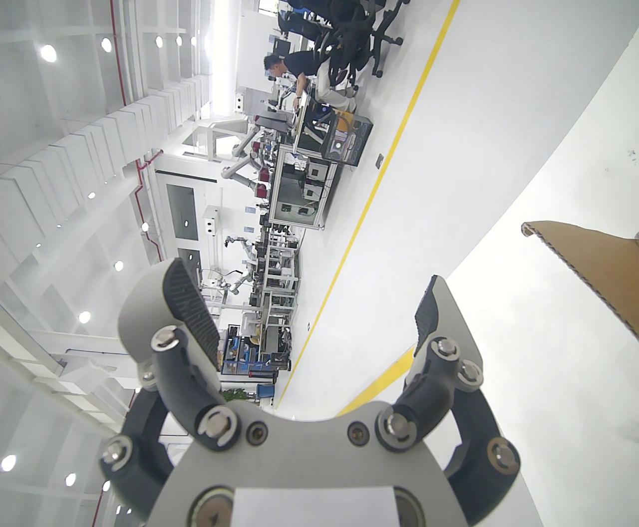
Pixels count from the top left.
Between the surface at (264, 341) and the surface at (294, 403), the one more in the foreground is the surface at (294, 403).
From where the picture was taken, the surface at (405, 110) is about 1.88 metres away.
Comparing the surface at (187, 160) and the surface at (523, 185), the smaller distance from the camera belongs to the surface at (523, 185).
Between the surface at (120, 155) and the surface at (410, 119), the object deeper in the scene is the surface at (120, 155).
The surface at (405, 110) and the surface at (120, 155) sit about 5.74 metres from each other.
